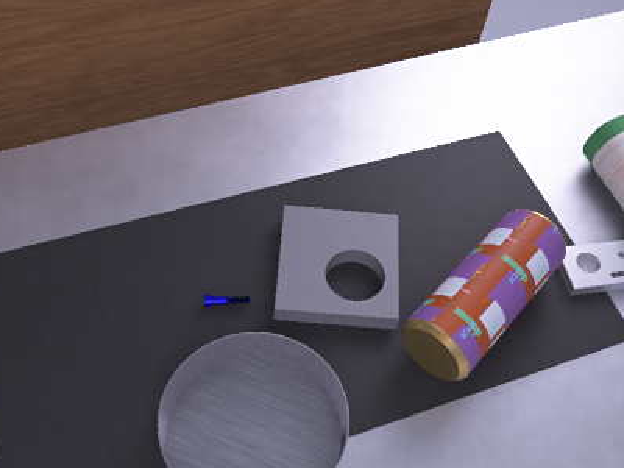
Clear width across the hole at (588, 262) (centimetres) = 1.9
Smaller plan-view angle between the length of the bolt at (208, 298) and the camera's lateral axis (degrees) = 4
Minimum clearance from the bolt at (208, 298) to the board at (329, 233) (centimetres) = 1.8
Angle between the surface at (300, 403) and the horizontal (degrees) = 0
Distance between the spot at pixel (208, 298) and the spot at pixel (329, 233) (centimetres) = 10.2
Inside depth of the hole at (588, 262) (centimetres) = 0.7
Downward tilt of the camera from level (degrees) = 55
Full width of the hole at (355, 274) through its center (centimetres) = 4.3
